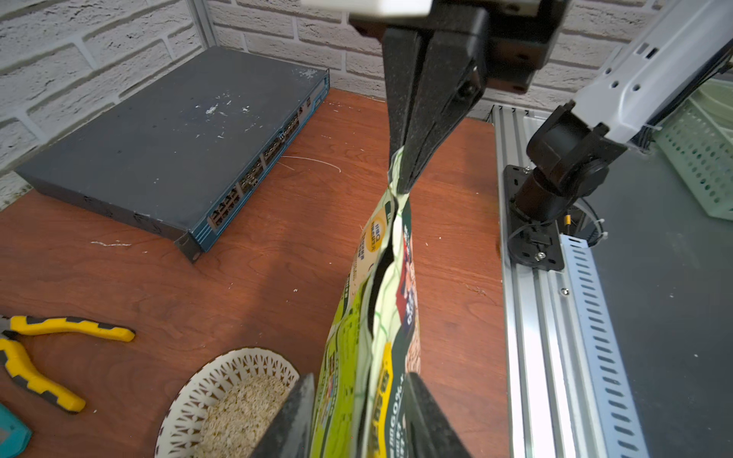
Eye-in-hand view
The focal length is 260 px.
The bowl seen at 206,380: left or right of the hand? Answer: Left
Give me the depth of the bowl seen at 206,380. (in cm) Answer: Around 23.2 centimeters
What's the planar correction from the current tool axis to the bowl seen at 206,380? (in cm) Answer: 14.0 centimeters to the left and 12.5 centimeters down
